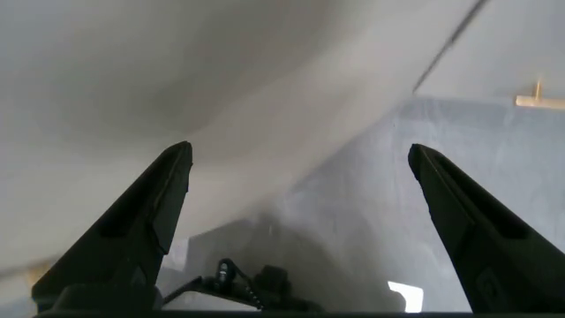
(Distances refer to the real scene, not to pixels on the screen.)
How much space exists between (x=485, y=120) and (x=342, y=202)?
374mm

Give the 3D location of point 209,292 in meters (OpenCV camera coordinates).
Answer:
(-0.125, 0.234, 0.504)

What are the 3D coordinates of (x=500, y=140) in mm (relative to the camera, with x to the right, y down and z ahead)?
(490, -40, 644)

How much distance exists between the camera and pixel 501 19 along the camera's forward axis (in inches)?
11.80

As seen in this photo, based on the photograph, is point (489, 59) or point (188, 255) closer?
point (489, 59)

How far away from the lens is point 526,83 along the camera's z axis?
41.9cm

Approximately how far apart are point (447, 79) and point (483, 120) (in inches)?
10.58

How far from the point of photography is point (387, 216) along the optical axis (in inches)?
26.74

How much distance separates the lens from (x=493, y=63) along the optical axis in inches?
15.16

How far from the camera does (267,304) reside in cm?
48.4

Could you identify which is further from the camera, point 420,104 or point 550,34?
point 420,104

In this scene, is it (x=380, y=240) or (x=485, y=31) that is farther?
(x=380, y=240)

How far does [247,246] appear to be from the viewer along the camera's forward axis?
756mm

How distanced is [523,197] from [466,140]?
6.62 inches

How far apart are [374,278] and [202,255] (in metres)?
0.445

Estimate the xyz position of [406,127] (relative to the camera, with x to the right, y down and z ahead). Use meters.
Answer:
(0.296, -0.074, 0.687)

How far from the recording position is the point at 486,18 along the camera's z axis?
0.992ft

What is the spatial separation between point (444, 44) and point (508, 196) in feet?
1.462

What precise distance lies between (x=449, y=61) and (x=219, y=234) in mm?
643

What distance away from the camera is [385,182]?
2.256 ft

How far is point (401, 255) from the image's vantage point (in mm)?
664
